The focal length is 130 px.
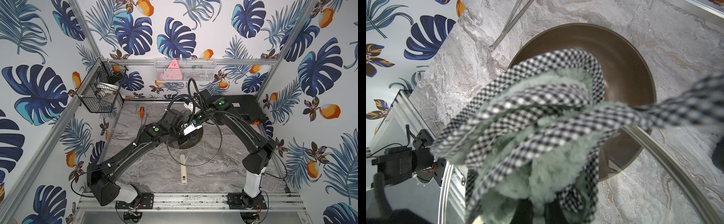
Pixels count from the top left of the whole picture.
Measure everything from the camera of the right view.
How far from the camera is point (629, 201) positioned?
28.7cm

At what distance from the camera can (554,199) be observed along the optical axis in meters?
0.068

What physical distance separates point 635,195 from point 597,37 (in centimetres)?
33.9

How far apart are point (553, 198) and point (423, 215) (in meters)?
0.607

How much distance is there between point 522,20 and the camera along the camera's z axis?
389 millimetres

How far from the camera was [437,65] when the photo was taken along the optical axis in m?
0.460

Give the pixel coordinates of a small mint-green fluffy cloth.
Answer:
(530, 120)

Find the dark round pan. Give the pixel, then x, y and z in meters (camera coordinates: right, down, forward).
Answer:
(623,64), at (0.175, -0.089, 0.261)

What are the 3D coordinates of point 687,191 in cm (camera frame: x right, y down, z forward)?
(9.6, 4.9, 8.1)

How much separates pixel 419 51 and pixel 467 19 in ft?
0.862

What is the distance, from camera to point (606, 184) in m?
0.300

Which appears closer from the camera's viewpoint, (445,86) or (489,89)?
(489,89)

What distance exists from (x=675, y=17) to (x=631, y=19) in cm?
9.2

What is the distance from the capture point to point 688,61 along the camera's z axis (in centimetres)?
28.5

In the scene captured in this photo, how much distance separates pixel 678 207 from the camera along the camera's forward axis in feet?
0.875

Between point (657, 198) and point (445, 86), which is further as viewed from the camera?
point (445, 86)

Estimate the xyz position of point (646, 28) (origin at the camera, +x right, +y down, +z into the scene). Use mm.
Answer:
(265, -189, 311)

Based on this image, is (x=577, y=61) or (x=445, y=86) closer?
(x=577, y=61)

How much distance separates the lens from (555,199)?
68 mm
